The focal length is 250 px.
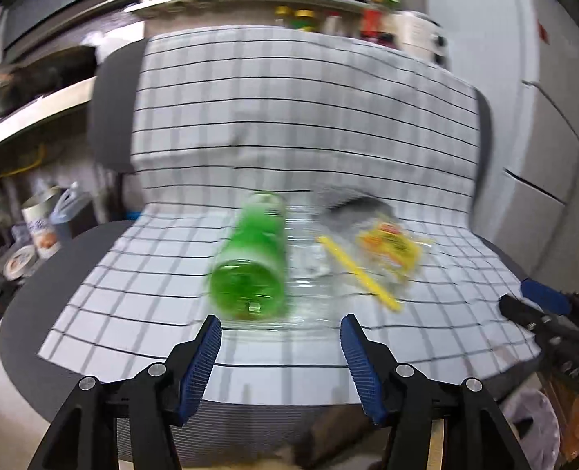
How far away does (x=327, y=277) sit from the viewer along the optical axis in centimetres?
27.7

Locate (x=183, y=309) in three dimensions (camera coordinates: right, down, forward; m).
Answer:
(-0.106, 0.073, 0.228)

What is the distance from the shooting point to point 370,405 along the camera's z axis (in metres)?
0.07

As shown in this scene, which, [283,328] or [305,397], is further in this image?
[283,328]

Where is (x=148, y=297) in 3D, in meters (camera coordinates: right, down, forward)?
(-0.153, 0.065, 0.237)

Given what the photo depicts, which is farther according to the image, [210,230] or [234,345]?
[210,230]

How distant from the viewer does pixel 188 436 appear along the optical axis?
0.413 ft

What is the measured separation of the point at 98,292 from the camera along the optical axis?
0.23m

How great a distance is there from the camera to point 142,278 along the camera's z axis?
263mm

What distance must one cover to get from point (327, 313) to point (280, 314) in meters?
0.04

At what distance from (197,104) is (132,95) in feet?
0.43

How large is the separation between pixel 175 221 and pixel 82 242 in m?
0.17

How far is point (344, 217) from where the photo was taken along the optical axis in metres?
0.40

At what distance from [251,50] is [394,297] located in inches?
16.42

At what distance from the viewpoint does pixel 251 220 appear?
248 millimetres

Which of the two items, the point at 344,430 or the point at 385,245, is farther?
the point at 385,245

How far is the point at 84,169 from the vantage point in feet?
2.65

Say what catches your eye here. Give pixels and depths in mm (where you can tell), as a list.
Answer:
- yellow straw (358, 272): 246 mm
- dark chair (19, 330)
- yellow snack wrapper (392, 247): 307 mm
- green plastic bottle (254, 261): 190 mm
- grid-patterned cloth (305, 142): 393 mm
